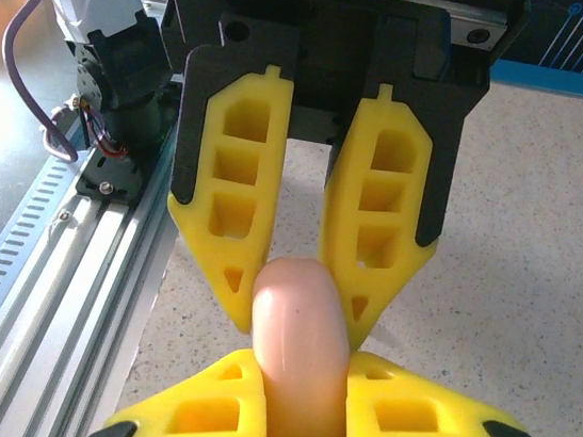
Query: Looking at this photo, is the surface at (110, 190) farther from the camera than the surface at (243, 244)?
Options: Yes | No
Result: Yes
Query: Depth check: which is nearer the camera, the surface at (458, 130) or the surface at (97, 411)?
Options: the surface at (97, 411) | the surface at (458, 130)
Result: the surface at (458, 130)
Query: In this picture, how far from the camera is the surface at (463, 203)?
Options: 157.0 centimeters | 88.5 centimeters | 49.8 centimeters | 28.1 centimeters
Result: 49.8 centimeters
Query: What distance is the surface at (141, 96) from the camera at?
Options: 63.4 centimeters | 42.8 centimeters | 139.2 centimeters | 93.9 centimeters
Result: 42.8 centimeters
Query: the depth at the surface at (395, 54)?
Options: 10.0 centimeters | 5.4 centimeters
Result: 10.0 centimeters
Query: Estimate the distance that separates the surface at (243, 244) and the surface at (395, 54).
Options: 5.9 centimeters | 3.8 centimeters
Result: 5.9 centimeters
